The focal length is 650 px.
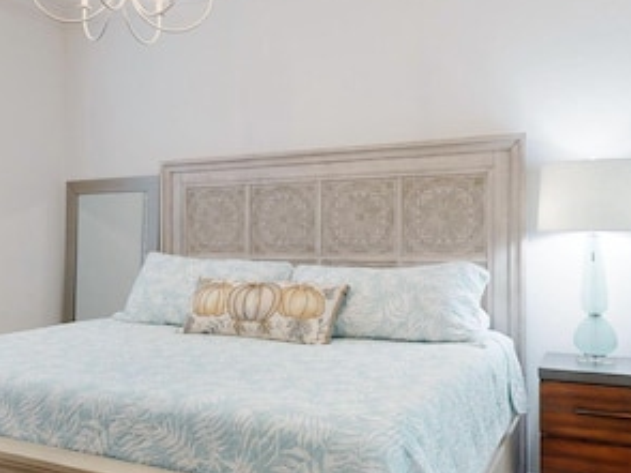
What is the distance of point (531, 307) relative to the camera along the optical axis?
10.7ft

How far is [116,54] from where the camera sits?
4.35 m

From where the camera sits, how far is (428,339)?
2779 mm

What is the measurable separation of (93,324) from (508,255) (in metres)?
2.06

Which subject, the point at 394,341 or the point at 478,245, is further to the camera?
the point at 478,245

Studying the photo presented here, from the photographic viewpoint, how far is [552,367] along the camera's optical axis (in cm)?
278

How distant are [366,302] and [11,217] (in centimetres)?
250

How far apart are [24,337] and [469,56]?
2.53 metres

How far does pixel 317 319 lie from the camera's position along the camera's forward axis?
2751 mm

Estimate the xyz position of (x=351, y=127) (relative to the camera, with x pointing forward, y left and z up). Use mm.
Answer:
(3675, -186, 605)

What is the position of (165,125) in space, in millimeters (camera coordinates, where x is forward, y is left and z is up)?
(4182, 985, 723)

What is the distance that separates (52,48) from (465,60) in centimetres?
279

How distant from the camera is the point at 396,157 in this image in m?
3.48

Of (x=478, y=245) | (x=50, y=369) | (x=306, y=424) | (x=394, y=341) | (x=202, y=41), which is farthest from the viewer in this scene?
(x=202, y=41)

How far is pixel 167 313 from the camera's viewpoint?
3187 millimetres

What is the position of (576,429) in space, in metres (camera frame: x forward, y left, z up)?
(2.69, -1.02, -0.76)

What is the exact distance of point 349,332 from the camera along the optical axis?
9.48ft

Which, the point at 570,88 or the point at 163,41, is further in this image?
the point at 163,41

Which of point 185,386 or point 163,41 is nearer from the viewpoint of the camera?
point 185,386

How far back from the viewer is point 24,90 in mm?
4172

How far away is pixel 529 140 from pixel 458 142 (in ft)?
1.08

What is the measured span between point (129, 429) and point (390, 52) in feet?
8.47

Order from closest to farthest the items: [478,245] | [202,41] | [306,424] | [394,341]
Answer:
[306,424] < [394,341] < [478,245] < [202,41]
